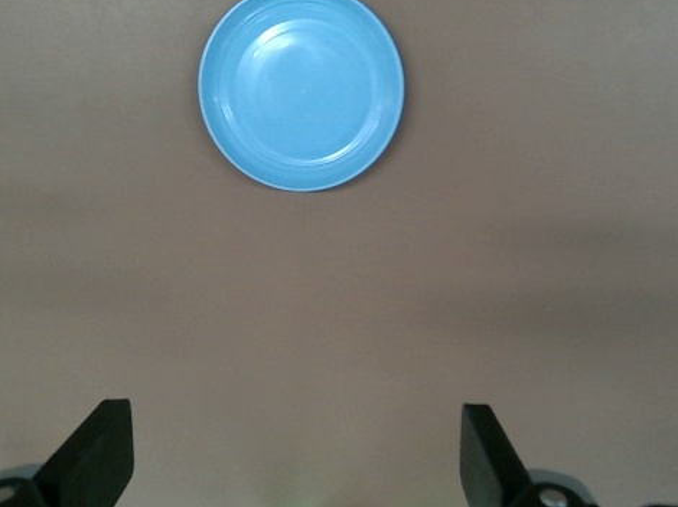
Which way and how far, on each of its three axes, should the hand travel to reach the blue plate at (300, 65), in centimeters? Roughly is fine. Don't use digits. left by two centimetres, up by sixteen centimetres, forward by forty-one centimetres
